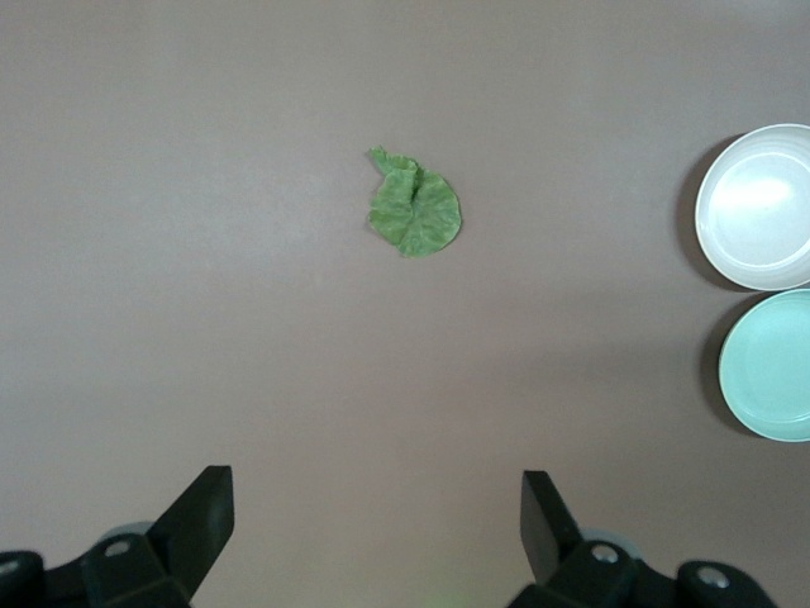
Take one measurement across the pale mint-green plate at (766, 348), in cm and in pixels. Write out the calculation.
Real span ≈ 17.7 cm
Edges: (764, 300), (764, 436)
Apparent span = 436 − 300 = 136 px
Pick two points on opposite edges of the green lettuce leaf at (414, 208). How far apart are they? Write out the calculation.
Real span ≈ 11.8 cm
Edges: (414, 256), (416, 161)
Apparent span = √((416 − 414)² + (256 − 161)²) = 95 px
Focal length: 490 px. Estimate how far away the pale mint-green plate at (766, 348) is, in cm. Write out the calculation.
Distance from the camera = focal length × real span / apparent span = 490 × 17.7 / 136 = 63.8 cm
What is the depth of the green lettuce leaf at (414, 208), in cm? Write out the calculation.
Distance from the camera = focal length × real span / apparent span = 490 × 11.8 / 95 = 60.9 cm
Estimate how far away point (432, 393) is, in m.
0.658
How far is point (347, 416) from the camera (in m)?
0.666
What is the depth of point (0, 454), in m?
0.689
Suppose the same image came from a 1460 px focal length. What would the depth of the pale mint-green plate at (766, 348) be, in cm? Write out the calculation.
Distance from the camera = focal length × real span / apparent span = 1460 × 17.7 / 136 = 190.0 cm
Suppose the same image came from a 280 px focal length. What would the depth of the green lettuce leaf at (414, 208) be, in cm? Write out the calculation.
Distance from the camera = focal length × real span / apparent span = 280 × 11.8 / 95 = 34.8 cm
